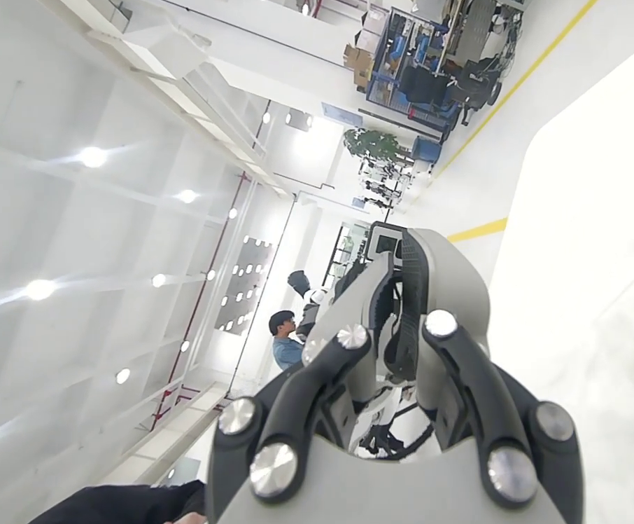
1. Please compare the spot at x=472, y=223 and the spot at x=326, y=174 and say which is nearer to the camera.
The spot at x=472, y=223.
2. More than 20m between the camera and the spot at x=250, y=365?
No.
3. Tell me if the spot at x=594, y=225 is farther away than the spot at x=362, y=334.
Yes.
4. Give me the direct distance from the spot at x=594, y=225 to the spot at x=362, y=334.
0.42m.
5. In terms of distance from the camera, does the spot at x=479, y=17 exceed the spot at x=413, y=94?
No.
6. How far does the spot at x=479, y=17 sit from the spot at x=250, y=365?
7.64m.
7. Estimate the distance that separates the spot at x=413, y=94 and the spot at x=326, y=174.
3.62m.
